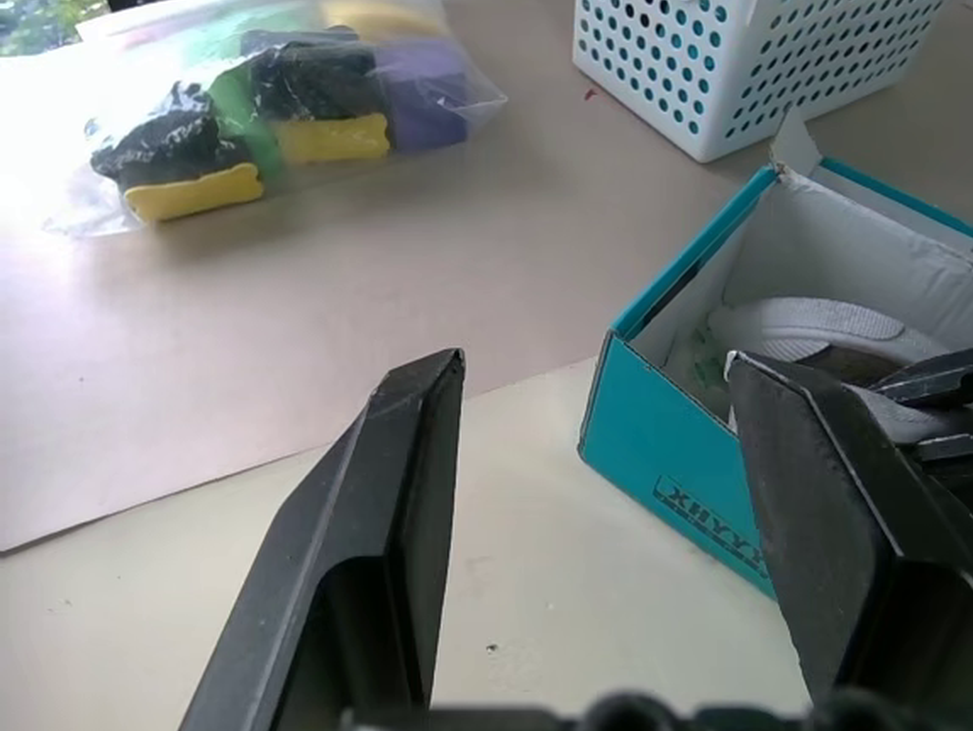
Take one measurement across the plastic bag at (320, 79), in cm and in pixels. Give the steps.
Actual size ≈ 22.8 cm
Edges: (84, 136), (460, 47)
Size in pixels = sqrt((460 - 84)^2 + (136 - 47)^2) = 386 px
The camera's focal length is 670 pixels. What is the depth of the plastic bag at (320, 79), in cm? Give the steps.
Depth = focal length * actual size / size in pixels = 670 * 22.8 / 386 = 39.6 cm
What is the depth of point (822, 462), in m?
0.072
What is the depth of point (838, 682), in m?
0.068
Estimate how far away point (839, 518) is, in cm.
6.8
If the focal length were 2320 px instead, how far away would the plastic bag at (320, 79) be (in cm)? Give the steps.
Depth = focal length * actual size / size in pixels = 2320 * 22.8 / 386 = 137.0 cm
